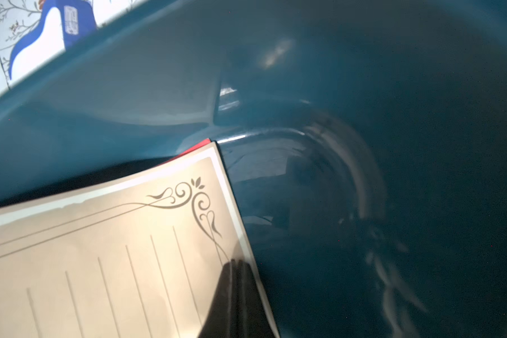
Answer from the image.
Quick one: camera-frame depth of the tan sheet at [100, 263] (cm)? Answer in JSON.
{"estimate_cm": 8.6}
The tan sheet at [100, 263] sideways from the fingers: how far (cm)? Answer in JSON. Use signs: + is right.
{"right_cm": -6.4}
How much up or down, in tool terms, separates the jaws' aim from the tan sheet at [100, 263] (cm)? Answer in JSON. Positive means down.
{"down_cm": -1.2}
